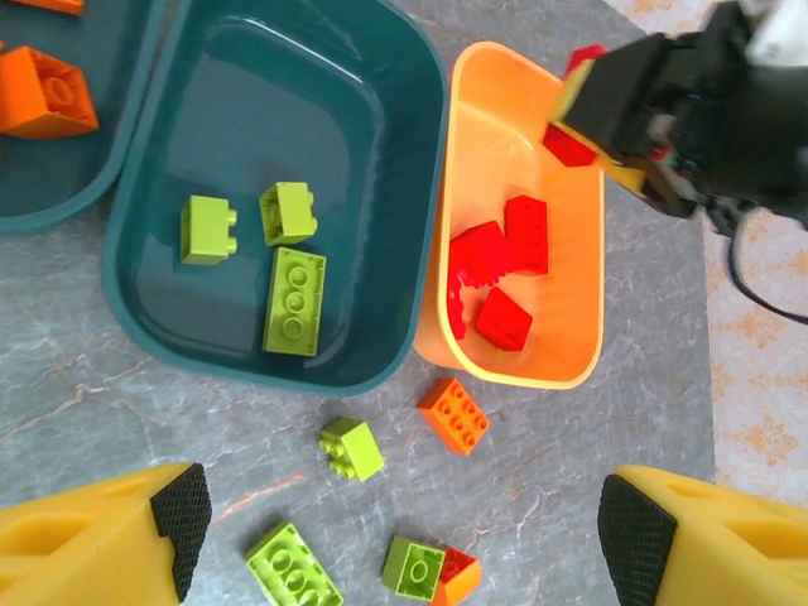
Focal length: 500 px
How far does the orange brick near (455, 414) sit from the gripper fingertips? [centimetres]
around 27.2 cm
my fingertips and the orange wedge, less than 56 cm apart? Write 1 for yes and 0 for no.
1
From the wrist camera, does the long lime brick near (294, 567) show up left or right of the gripper?
left
What's the vertical misalignment between the gripper heading and the long lime brick near (294, 567), seen in the wrist cam? [centimetres]
19.6 cm down
How much more forward travel do the fingers need to be level with the long lime brick near (294, 567)? [centimetres]
around 12.5 cm
